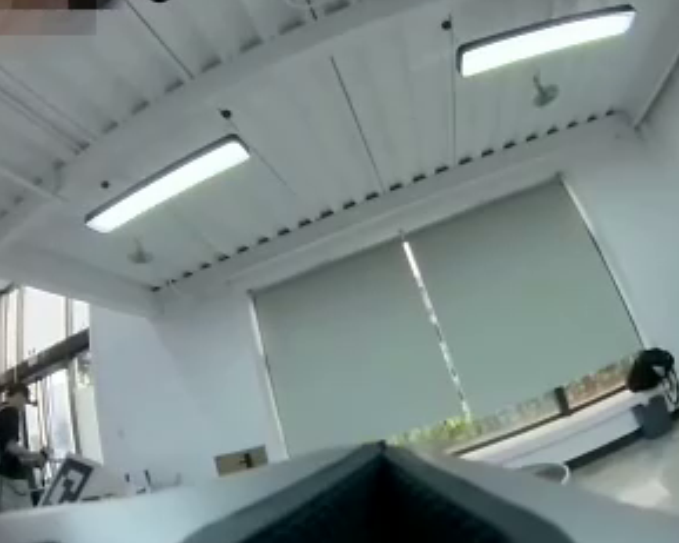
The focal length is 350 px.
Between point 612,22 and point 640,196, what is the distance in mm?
2002

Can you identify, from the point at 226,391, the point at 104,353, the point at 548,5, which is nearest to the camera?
the point at 548,5

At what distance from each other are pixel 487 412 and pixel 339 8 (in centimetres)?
309.5

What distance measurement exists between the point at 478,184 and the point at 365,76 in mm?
1720

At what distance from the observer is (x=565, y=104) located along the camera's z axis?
255.7cm

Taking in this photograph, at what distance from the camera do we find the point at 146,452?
3.52 m

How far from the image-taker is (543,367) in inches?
106.14

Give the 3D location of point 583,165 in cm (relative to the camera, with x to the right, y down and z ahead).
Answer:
(240.2, -108.3, 295.5)

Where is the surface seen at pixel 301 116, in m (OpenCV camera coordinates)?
(-0.259, -1.001, 2.214)

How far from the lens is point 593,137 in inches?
111.34

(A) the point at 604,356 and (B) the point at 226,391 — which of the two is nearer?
(A) the point at 604,356

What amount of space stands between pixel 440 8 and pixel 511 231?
2215mm

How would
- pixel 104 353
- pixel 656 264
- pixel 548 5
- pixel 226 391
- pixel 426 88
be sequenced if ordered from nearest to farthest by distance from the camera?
pixel 548 5, pixel 426 88, pixel 656 264, pixel 226 391, pixel 104 353

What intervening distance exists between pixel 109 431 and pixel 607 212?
19.449ft

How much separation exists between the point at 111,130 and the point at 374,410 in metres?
2.90

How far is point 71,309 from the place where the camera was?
4877mm

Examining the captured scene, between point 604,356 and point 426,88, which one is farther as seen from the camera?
point 604,356

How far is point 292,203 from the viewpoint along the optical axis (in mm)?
3133

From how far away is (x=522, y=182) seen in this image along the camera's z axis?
3.14m

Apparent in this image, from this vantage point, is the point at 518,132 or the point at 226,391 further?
the point at 226,391

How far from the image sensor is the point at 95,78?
1.55 m

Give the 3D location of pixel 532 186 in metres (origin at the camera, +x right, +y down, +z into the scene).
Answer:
(1.888, -0.857, 3.144)

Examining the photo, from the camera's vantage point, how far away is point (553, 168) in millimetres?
3055
